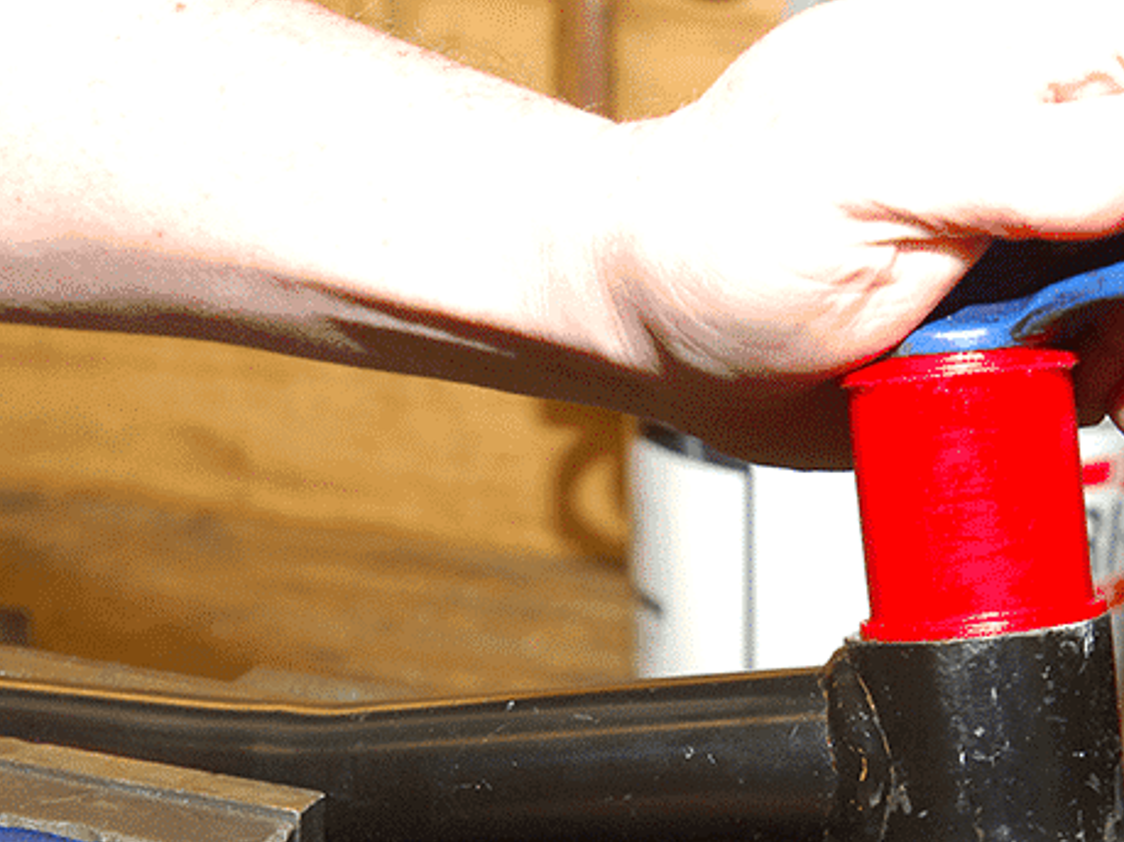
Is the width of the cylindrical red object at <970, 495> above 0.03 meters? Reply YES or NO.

YES

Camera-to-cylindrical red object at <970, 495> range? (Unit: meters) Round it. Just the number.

0.45

